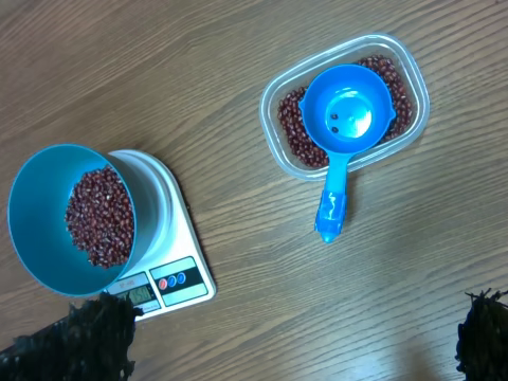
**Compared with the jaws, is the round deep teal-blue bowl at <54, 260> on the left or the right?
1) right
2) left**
2)

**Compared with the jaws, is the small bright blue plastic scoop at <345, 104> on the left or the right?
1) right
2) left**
1)

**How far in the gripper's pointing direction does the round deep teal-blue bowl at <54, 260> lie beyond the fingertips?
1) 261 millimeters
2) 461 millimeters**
1)

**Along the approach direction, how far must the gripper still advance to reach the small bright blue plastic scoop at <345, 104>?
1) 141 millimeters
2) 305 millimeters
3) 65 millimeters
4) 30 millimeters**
2)

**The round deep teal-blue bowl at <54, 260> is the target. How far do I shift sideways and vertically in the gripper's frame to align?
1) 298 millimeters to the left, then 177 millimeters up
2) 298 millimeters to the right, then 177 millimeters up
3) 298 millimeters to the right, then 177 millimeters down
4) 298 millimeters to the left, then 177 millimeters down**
4)

